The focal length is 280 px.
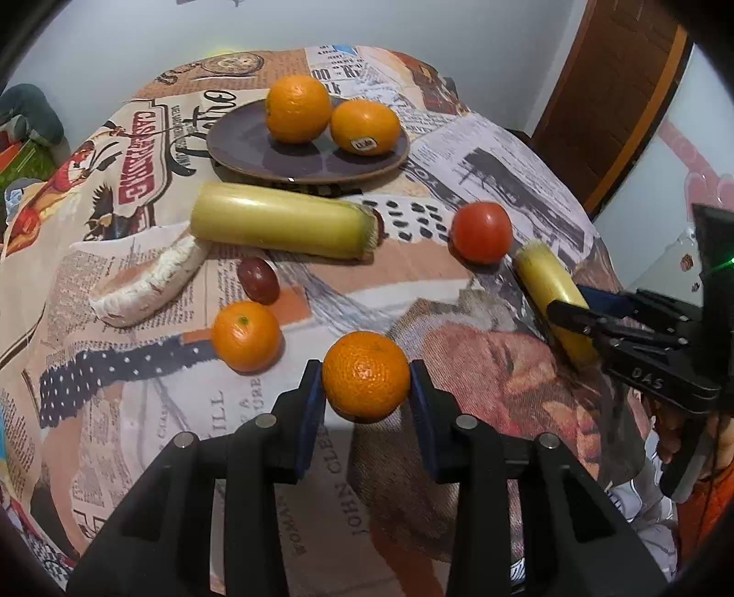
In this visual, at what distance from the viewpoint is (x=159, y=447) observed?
3.51 inches

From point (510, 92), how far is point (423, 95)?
5.651ft

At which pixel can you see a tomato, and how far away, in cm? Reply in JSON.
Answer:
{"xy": [481, 231], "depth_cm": 17.4}

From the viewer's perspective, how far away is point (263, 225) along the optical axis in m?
0.144

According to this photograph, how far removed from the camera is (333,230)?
0.153 meters

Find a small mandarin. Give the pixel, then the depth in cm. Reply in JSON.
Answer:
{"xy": [366, 381], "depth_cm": 9.8}

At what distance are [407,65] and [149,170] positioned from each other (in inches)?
20.65

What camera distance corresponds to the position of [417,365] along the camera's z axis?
0.353 ft

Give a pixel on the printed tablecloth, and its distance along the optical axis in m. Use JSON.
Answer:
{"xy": [481, 151], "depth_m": 0.292}

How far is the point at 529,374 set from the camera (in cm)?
15.3

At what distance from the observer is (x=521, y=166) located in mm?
302

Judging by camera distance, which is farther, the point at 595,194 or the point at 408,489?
the point at 595,194

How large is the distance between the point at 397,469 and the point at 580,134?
2180 mm

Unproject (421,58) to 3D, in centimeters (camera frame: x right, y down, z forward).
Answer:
(28.0, -124.4, 106.6)

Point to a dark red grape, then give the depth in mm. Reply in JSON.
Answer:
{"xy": [259, 279], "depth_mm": 144}

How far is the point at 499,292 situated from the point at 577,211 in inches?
9.48

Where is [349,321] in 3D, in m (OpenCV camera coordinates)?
(-0.010, 0.014, 0.151)

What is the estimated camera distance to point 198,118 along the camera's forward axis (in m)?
0.274

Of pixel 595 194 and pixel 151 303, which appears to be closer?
pixel 151 303

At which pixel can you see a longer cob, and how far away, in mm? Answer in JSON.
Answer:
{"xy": [284, 220], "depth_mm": 146}

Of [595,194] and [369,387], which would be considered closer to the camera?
[369,387]

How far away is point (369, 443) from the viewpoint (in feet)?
0.372

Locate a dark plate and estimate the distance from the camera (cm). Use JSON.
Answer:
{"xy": [220, 142], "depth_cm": 19.4}
